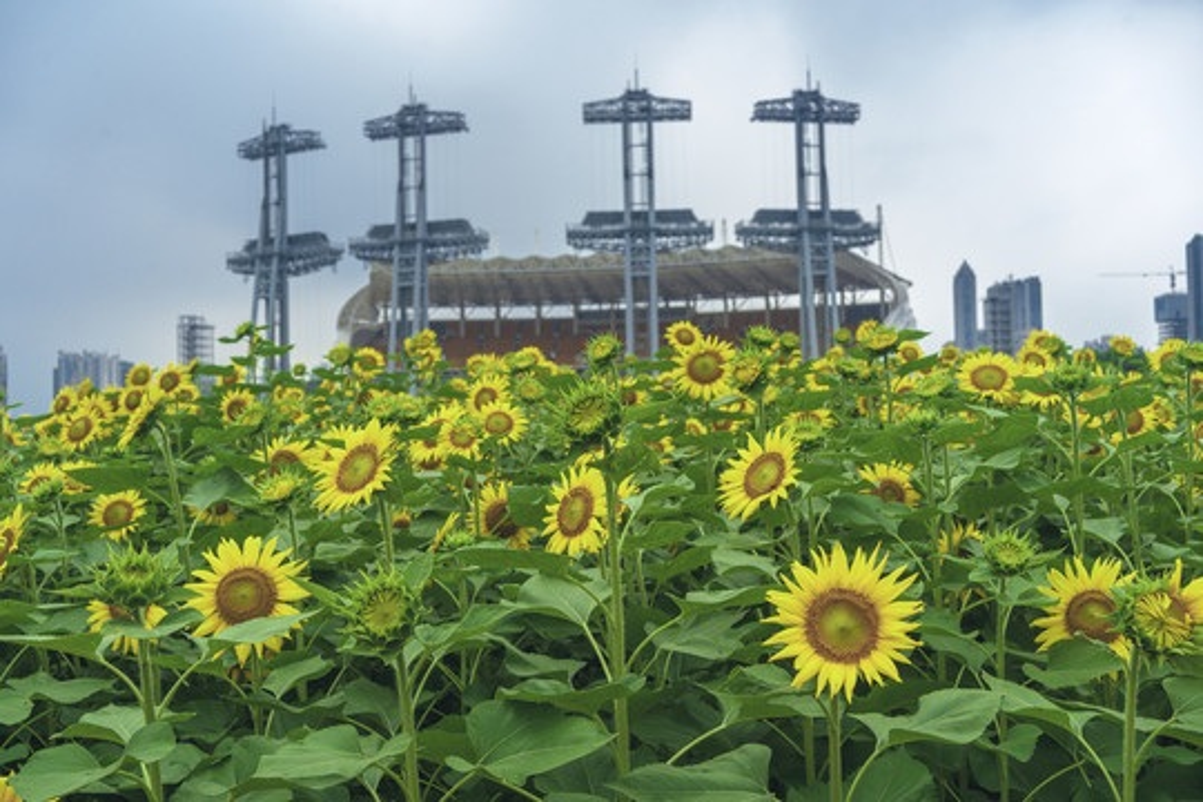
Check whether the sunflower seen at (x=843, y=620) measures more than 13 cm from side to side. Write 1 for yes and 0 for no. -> 1
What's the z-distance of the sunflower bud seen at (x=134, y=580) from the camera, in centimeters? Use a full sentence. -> The estimated depth of the sunflower bud seen at (x=134, y=580) from the camera is 162.0 cm.
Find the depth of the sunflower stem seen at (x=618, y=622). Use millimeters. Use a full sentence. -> The z-distance from the camera to the sunflower stem seen at (x=618, y=622) is 1714 mm.
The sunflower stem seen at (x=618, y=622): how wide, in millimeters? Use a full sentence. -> Width-wise, the sunflower stem seen at (x=618, y=622) comes in at 17 mm.
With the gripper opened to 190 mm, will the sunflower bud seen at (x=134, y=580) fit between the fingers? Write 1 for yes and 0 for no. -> 1
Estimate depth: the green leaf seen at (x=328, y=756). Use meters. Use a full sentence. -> From the lens, the green leaf seen at (x=328, y=756) is about 1.501 m away.
